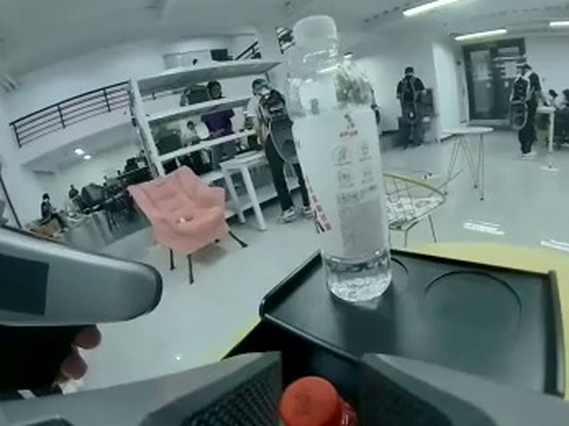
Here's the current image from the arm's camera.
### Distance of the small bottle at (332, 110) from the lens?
Approx. 6.1 inches.

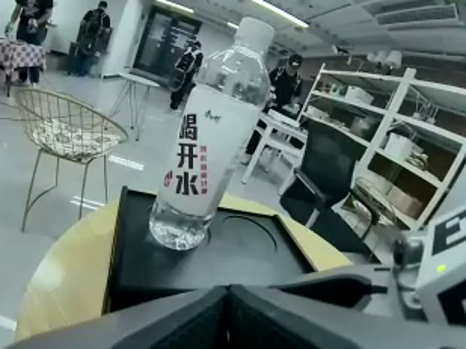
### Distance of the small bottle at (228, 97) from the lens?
Approx. 6.6 inches.

